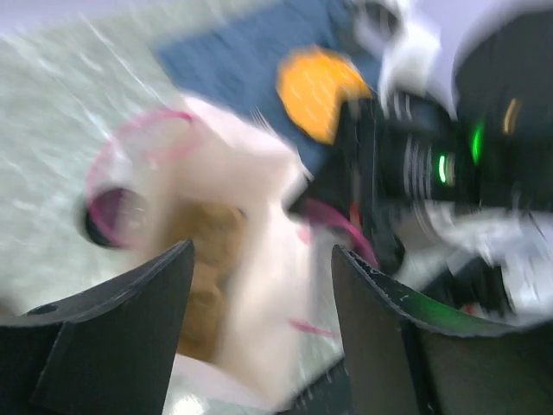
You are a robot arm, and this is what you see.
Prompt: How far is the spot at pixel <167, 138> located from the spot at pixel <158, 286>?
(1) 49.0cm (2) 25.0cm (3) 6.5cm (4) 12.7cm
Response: 1

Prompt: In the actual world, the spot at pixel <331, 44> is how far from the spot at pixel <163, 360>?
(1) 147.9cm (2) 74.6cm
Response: 2

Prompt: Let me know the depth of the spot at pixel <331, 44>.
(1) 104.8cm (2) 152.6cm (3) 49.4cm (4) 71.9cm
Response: 4

